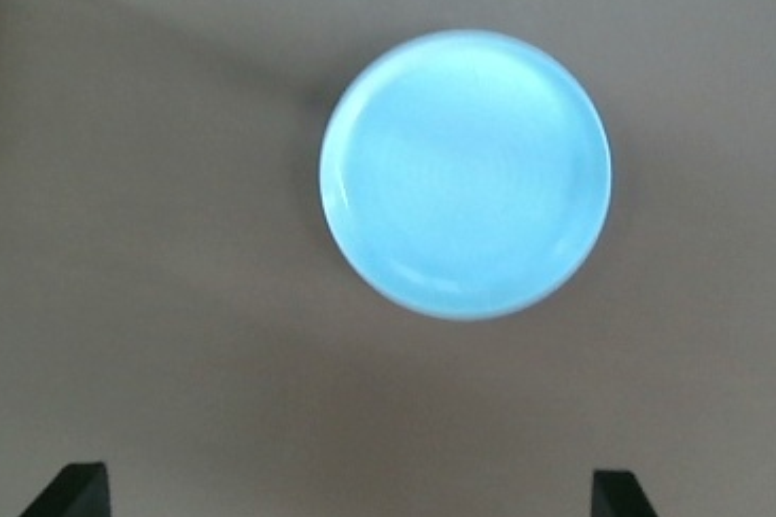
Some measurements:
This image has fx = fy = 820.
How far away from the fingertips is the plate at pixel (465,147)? Looks like 0.381 m.
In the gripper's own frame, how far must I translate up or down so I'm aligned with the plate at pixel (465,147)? Shift 0.045 m up.
